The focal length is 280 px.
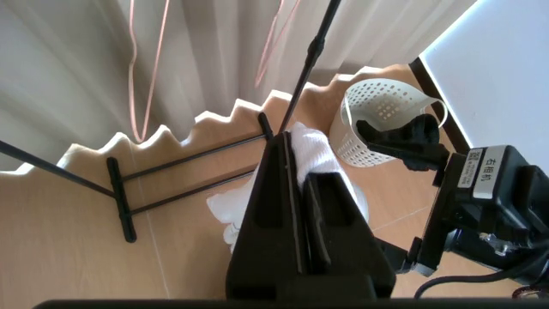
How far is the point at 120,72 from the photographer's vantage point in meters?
0.892

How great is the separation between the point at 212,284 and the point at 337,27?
3.949 ft

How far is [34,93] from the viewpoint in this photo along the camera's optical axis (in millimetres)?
833

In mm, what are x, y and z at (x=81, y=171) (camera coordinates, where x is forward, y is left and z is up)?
(1276, 873, -78)

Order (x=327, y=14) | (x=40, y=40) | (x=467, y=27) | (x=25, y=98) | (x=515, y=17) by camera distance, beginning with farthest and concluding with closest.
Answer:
(x=467, y=27)
(x=515, y=17)
(x=25, y=98)
(x=40, y=40)
(x=327, y=14)

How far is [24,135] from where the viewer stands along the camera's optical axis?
1033mm

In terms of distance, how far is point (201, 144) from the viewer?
54.87 inches

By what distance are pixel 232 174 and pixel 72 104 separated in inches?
27.51

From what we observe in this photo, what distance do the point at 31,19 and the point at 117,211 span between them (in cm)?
85.1

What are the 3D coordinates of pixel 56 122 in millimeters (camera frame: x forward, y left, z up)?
(1002, 779, 115)

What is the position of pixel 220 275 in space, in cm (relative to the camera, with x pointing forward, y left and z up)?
(122.8, 22.9, -53.2)

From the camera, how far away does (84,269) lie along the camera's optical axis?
116.3 cm

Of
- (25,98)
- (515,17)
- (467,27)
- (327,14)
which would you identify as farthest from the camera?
(467,27)

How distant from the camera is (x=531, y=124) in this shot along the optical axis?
121.3 cm

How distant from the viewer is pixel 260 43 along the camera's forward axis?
101.2 centimetres

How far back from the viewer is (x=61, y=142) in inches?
46.87

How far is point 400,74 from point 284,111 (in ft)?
2.572

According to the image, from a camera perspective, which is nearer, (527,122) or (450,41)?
(527,122)

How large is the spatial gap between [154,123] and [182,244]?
56.7cm

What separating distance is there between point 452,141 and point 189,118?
1451 millimetres

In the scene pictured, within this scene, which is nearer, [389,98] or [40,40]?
[40,40]

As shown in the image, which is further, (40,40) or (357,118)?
(357,118)

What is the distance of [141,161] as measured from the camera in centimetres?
132.8
